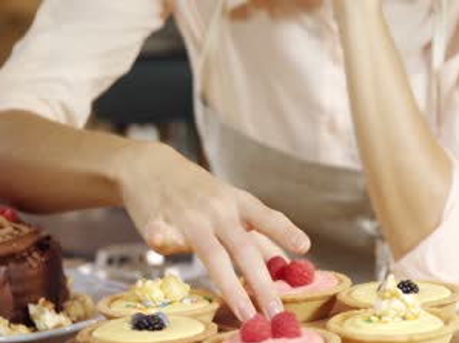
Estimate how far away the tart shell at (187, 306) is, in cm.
118.5
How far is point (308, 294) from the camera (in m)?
1.22
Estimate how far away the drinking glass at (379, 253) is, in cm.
150.8
